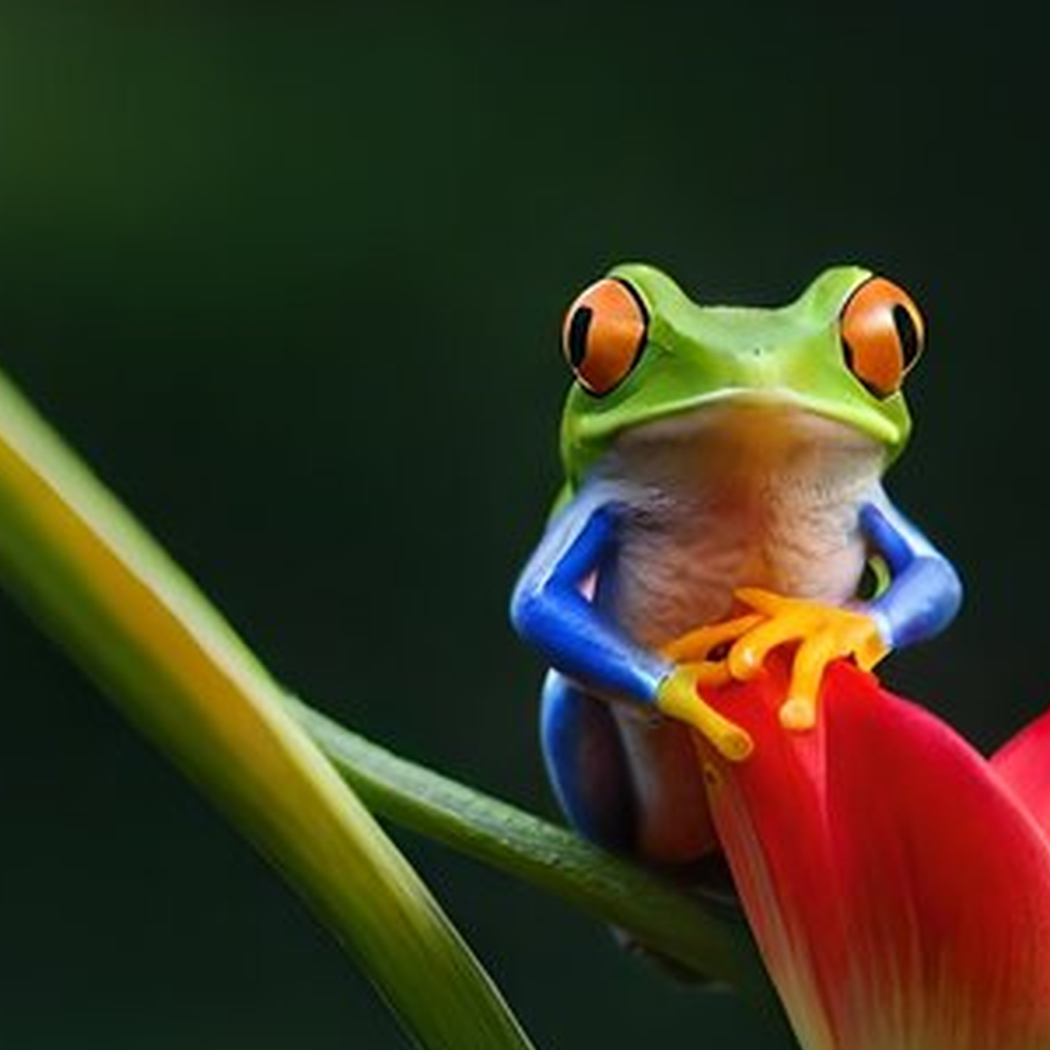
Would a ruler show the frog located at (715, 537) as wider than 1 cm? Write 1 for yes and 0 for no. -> 1
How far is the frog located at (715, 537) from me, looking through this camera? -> 24.0 cm
